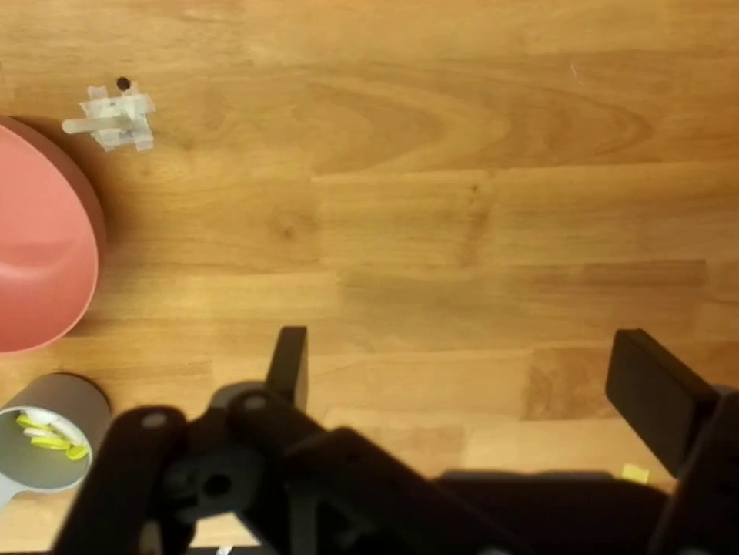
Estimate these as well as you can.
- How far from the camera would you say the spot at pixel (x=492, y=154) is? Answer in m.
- about 0.405 m
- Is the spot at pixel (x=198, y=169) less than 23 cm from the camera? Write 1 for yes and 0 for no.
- 0
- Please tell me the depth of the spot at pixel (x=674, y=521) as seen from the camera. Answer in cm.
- about 7.7 cm
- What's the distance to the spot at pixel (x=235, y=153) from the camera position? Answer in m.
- about 0.399 m
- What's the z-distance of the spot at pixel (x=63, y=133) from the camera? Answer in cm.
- about 39.0 cm
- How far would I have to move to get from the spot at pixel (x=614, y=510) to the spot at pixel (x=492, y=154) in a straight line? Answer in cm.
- about 34.2 cm
